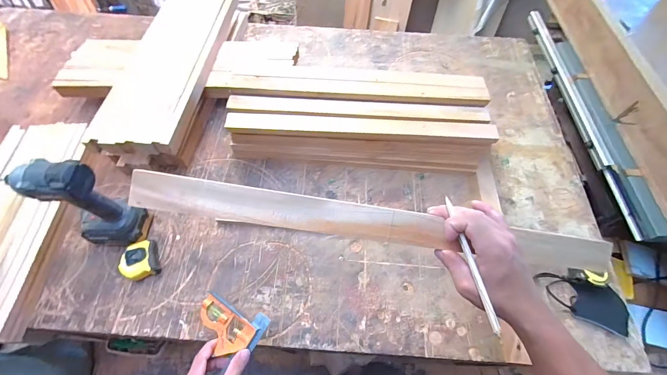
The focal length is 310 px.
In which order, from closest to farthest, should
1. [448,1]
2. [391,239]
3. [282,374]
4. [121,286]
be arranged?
[391,239], [121,286], [282,374], [448,1]

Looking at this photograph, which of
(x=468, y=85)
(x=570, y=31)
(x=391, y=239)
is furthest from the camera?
(x=570, y=31)

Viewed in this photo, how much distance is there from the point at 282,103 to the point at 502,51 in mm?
790

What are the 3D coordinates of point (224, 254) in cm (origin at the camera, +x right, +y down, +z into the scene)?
(-23.4, 14.5, 66.1)

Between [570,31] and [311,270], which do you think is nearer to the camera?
[311,270]

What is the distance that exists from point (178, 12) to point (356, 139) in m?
0.69

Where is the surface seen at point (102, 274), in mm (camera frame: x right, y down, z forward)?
(-480, 181, 639)

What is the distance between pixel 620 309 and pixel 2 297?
1197 mm

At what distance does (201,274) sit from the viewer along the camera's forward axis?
642 millimetres

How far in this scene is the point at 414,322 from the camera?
605 millimetres

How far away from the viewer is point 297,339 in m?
0.58

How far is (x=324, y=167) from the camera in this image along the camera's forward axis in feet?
2.55

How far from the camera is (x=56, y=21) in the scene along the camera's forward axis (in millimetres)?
1098

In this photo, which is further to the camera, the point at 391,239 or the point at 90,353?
the point at 90,353

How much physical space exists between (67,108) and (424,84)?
991mm

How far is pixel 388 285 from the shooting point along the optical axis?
0.64 metres

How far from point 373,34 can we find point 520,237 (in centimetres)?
92.8

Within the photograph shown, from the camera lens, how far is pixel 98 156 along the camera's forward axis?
76.7cm

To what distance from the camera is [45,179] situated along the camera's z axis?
1.563ft

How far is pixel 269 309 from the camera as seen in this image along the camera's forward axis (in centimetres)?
60.7

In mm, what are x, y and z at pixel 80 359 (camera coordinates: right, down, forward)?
(-1060, 721, 1286)

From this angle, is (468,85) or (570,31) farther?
(570,31)

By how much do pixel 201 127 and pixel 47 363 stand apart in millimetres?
1248
